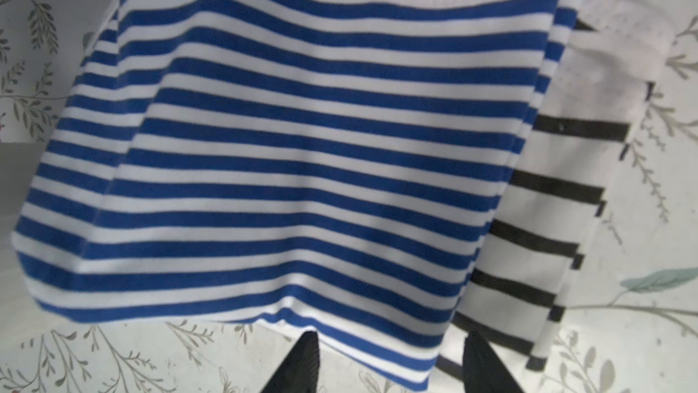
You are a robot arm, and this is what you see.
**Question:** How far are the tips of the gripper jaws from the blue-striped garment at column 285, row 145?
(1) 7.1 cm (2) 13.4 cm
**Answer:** 1

